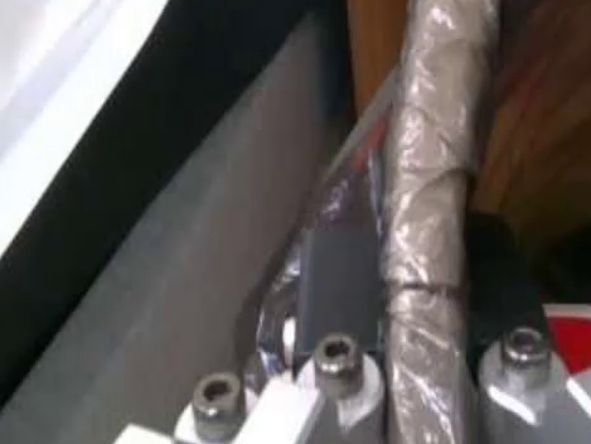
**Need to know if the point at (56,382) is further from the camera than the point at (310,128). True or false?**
False.

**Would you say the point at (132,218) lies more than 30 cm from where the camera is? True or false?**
True.

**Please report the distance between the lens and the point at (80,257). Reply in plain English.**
The distance from the camera to the point at (80,257) is 39.2 cm.

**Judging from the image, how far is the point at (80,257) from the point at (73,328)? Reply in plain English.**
The distance of the point at (80,257) from the point at (73,328) is about 3.3 cm.

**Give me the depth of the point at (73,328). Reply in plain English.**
Along the camera's viewing axis, the point at (73,328) is 39.4 cm out.

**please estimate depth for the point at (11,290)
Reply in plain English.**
The depth of the point at (11,290) is 35.3 cm.

